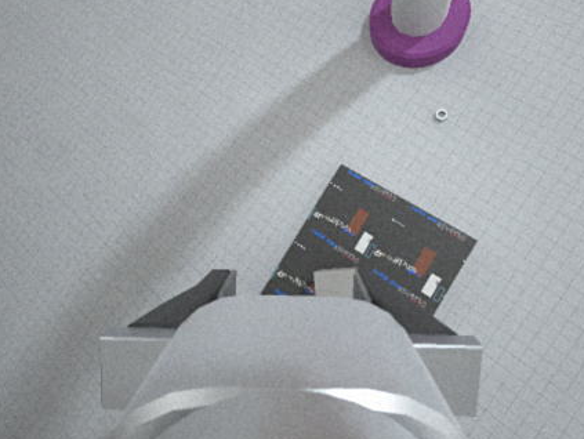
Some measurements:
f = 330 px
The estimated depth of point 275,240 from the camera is 31.9 cm.
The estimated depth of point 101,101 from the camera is 39.1 cm.
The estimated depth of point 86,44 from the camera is 40.6 cm.
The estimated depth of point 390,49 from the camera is 28.2 cm.
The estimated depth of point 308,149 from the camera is 31.7 cm.
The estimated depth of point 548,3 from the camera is 26.5 cm.
